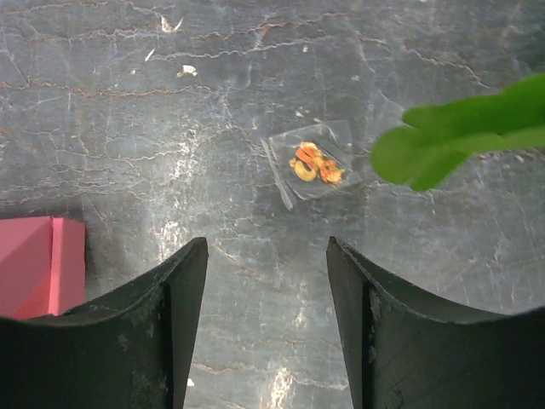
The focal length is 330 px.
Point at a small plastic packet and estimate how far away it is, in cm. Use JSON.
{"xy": [311, 158], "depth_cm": 18.5}
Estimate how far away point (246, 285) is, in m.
0.208
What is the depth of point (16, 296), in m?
0.159
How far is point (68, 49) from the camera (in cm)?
18.3
